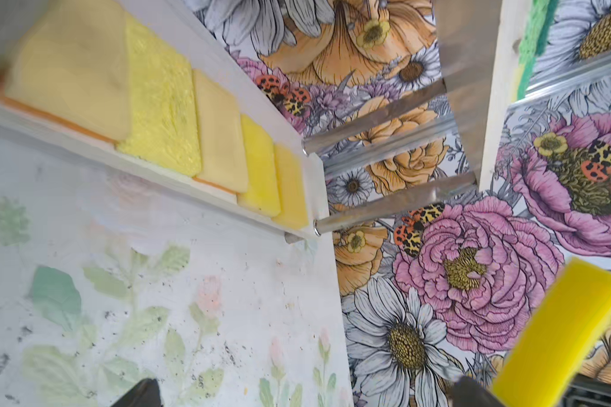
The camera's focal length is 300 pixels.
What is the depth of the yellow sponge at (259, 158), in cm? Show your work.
Physical size ≈ 11.5 cm
Endpoints: (259, 126), (259, 213)
Size in pixels = 213 - 126 = 87 px
Distance from the camera = focal length · physical size / size in pixels = 300 · 11.5 / 87 = 39.7 cm
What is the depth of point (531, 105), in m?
0.760
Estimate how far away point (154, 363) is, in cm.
28.9
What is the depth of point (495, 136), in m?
0.301
